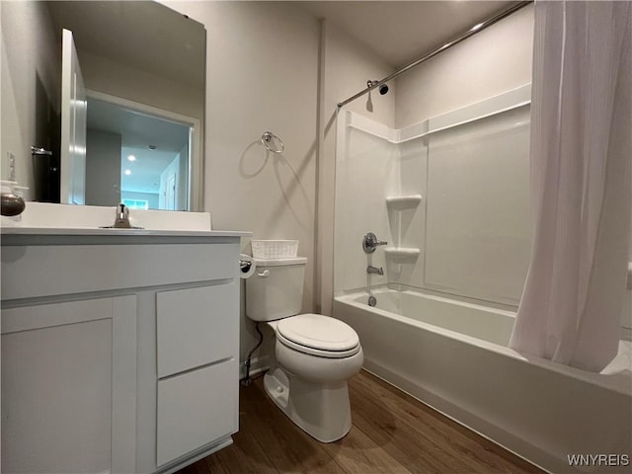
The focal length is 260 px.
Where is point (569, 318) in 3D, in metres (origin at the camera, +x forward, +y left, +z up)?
(0.95, -0.92, -0.30)

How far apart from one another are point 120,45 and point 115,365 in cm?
139

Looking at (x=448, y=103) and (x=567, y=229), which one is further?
(x=448, y=103)

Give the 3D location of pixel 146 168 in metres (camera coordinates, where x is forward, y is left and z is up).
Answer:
(1.27, 0.82, 0.33)

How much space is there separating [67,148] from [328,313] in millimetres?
1694

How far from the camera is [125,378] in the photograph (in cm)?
75

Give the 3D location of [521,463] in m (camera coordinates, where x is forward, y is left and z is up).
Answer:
(1.03, -0.81, -0.89)

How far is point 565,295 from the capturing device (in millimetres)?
943

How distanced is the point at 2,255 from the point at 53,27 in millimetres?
1066

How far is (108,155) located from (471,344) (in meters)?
1.87

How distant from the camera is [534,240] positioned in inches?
39.9

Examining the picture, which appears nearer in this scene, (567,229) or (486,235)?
(567,229)

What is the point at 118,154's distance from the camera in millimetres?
1217

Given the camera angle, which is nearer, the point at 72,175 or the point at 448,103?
the point at 72,175

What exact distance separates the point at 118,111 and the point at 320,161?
117 centimetres

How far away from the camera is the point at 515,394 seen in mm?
1062

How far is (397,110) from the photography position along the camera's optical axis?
2383mm

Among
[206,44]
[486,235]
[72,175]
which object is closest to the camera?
[72,175]

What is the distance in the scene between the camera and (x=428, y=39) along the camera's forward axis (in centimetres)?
202

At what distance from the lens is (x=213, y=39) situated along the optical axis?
145 centimetres

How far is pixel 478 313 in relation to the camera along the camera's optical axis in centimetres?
175

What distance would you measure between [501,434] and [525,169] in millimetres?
1452

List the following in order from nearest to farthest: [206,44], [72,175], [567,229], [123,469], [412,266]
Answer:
[123,469] < [567,229] < [72,175] < [206,44] < [412,266]
